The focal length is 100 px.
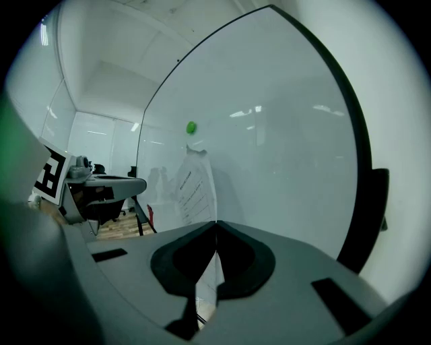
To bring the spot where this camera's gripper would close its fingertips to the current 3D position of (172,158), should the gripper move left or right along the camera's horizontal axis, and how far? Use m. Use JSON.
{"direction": "left", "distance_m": 0.124}

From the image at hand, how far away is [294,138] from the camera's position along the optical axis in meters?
0.097

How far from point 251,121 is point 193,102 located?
18.3 centimetres

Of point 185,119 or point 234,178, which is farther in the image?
point 185,119

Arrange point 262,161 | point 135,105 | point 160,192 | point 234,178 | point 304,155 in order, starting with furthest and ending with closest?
point 135,105 > point 160,192 > point 234,178 > point 262,161 > point 304,155

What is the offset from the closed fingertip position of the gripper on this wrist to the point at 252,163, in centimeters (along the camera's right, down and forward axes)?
(5.5, -6.2, 2.3)

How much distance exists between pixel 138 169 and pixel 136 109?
2.560 metres

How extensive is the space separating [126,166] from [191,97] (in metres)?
2.996

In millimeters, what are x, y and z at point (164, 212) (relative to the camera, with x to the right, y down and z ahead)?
(-183, 147, 323)

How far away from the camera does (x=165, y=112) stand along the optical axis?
373 mm

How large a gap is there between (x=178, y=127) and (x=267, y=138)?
249 mm

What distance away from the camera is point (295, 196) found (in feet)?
0.307

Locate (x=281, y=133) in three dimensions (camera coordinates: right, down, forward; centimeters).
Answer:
(7.9, -4.6, 10.7)

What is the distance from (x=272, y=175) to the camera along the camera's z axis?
4.41 inches

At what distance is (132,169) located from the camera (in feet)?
7.046

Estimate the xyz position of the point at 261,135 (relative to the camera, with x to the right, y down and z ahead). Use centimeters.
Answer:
(6.0, -4.8, 12.4)

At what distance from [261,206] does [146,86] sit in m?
2.632

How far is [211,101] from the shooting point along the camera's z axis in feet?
0.627

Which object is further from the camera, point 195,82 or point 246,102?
point 195,82

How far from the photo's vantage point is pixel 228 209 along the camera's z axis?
0.147 m

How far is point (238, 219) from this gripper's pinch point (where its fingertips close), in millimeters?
51

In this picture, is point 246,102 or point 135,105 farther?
point 135,105

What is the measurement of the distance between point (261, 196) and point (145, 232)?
7.863ft

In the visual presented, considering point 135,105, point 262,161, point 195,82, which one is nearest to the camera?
point 262,161

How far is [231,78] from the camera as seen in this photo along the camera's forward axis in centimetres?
15.9

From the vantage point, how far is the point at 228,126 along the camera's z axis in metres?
0.160

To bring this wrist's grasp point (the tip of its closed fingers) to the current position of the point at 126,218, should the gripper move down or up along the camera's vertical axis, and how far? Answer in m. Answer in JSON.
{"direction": "down", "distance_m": 1.074}
